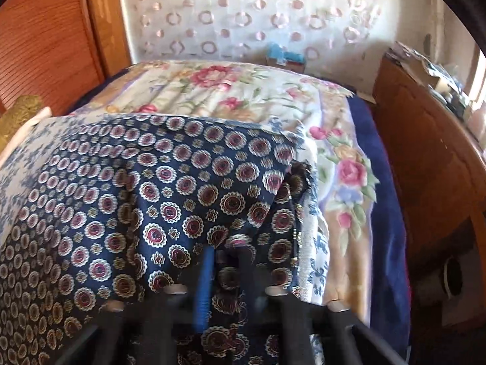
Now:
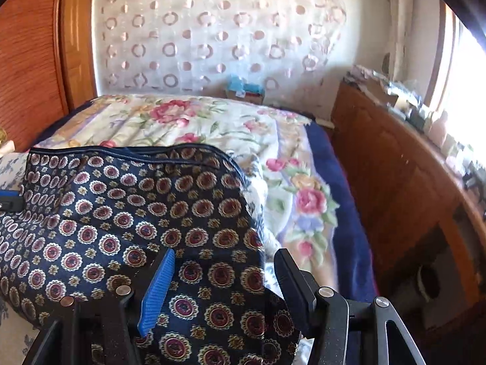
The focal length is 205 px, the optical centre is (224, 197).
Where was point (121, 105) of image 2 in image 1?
[159, 71]
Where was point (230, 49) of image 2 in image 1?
[269, 17]
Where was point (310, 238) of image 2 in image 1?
[350, 210]
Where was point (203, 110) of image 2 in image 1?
[244, 76]
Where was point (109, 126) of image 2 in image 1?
[149, 91]
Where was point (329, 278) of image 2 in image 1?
[364, 252]
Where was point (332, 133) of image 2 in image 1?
[374, 108]
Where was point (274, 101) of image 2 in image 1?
[316, 71]
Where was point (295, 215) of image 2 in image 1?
[336, 185]
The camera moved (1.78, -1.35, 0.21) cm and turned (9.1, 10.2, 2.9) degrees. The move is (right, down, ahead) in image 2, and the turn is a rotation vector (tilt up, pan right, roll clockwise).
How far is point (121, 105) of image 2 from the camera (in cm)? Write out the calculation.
In image 1: (159, 71)
Lens distortion: too large to triangulate
Depth ≈ 100.1 cm
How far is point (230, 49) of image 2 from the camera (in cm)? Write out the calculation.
In image 1: (269, 17)
Lens distortion: too large to triangulate
Depth ≈ 143.0 cm
